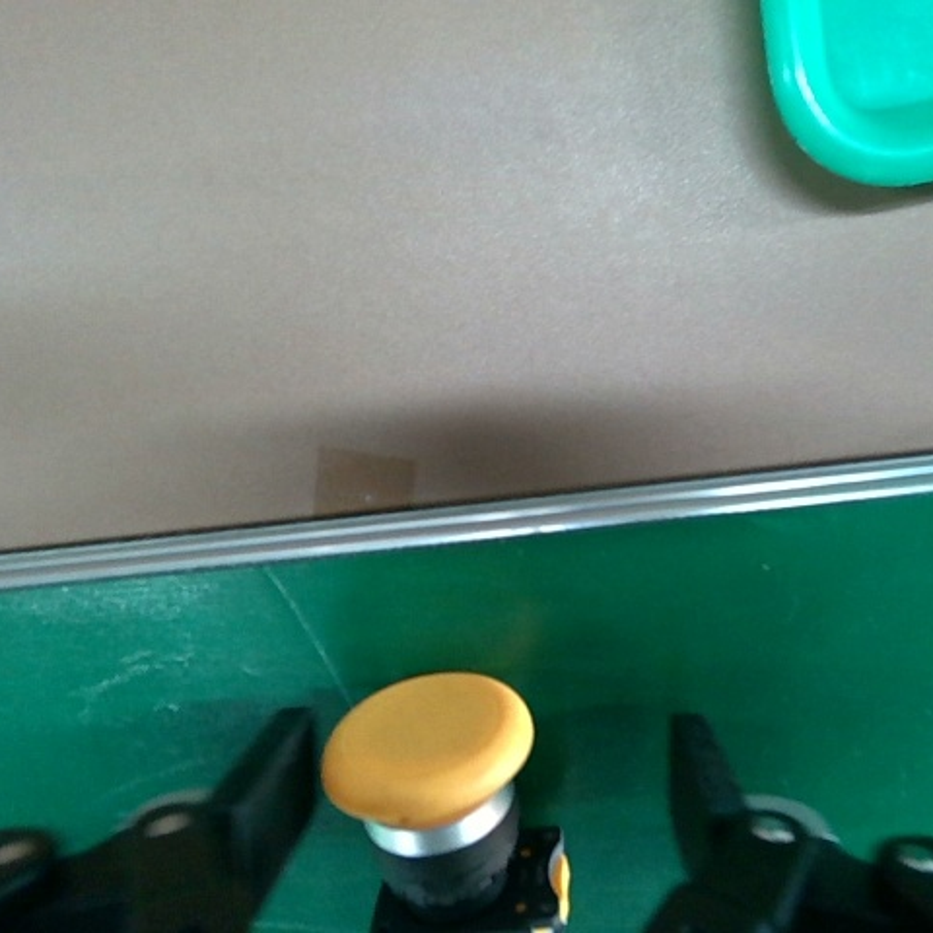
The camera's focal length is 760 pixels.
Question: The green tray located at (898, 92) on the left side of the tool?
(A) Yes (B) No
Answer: B

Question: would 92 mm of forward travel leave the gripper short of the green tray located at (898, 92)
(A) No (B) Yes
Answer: A

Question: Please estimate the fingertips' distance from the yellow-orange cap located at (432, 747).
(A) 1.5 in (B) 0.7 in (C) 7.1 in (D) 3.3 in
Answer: A

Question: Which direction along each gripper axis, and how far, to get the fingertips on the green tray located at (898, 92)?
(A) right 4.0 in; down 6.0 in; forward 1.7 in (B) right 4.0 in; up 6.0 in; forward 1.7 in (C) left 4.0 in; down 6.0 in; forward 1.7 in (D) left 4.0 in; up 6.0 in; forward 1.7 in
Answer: B

